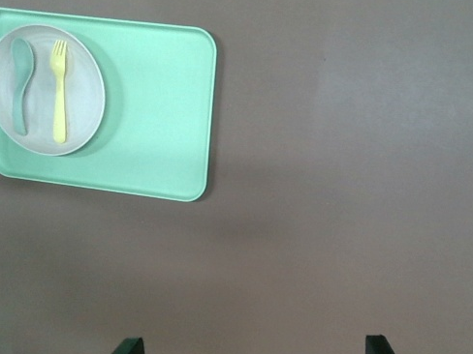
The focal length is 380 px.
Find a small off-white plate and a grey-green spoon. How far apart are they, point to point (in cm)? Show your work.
Small off-white plate: at (85, 97), depth: about 59.5 cm
Grey-green spoon: at (20, 48), depth: about 56.6 cm
Gap across the image: about 10.8 cm
Depth gap = 59.5 - 56.6 = 2.9 cm
Distance = sqrt(gap across the image^2 + depth gap^2) = sqrt(10.8^2 + 2.9^2) = 11.2 cm
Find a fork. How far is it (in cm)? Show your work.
Location: (59, 51)
Opposite edges: (58, 40), (58, 142)
Span in the image = 142 - 40 = 102 px
Physical span: about 15.9 cm
Distance = focal length * physical span / span in the image = 380 * 15.9 / 102 = 59.2 cm
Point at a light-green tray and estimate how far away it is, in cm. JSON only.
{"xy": [147, 150], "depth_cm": 60.4}
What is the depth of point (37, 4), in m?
0.58
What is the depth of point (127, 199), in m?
0.63
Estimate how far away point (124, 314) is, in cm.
67.8
